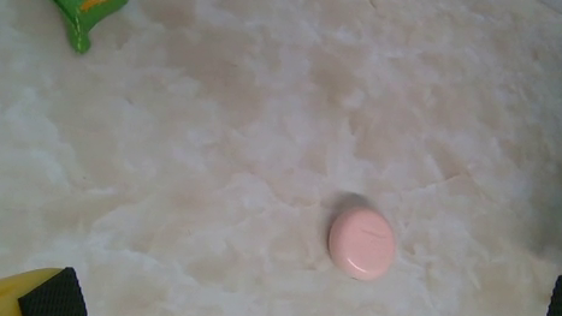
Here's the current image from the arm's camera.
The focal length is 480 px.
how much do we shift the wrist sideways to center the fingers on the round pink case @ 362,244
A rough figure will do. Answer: Right 3 cm
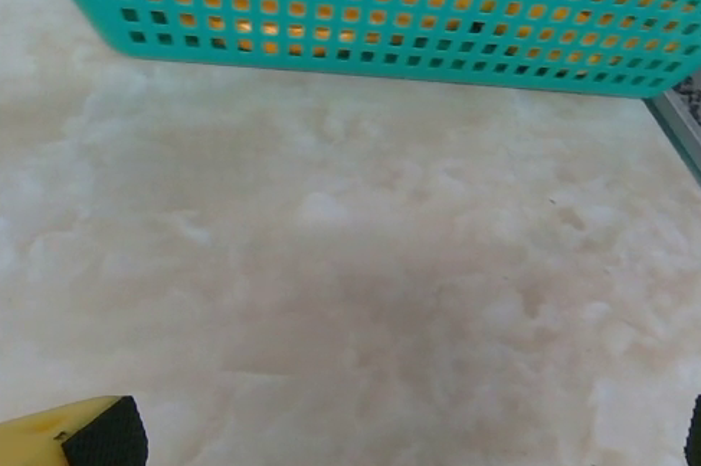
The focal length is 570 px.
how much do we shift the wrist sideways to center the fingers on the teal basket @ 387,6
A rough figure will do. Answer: Left 1 cm
